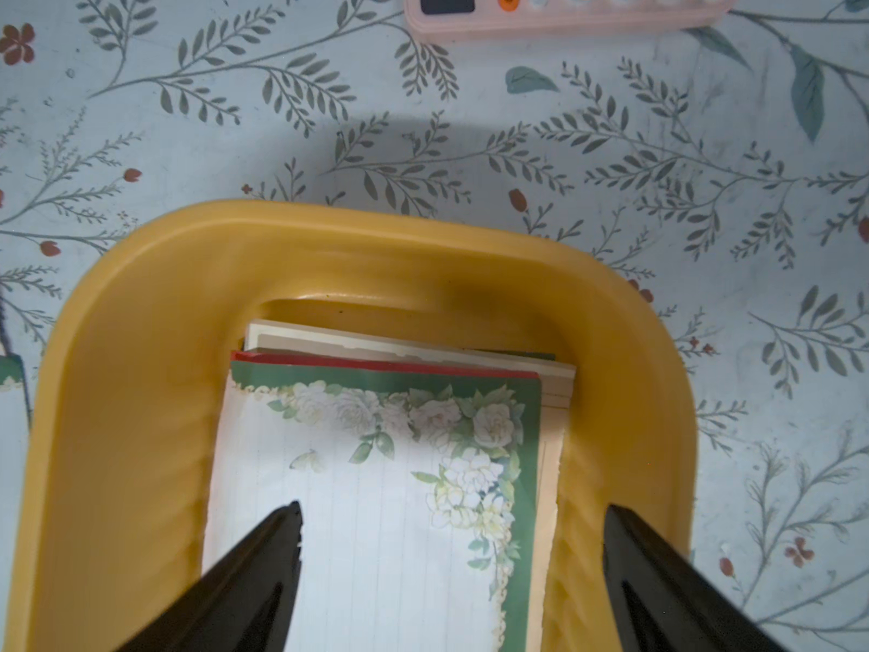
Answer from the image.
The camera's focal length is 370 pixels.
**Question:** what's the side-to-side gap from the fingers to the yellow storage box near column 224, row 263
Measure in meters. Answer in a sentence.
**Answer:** In the left-right direction, the yellow storage box near column 224, row 263 is displaced from the claw by 0.072 m to the left.

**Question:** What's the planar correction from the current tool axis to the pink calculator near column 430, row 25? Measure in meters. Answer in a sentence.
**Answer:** The sideways and vertical offset from the gripper's axis to the pink calculator near column 430, row 25 is 0.012 m to the left and 0.120 m up.

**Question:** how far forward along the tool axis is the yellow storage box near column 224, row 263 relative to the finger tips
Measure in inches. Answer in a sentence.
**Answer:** Along the tool axis, the yellow storage box near column 224, row 263 sits beyond the tool tip by 1.7 in.

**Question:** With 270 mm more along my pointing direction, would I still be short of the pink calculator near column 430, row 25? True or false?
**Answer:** false

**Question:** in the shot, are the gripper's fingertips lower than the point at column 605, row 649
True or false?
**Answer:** False.

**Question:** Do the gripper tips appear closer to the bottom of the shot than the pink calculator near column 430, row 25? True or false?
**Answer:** True.

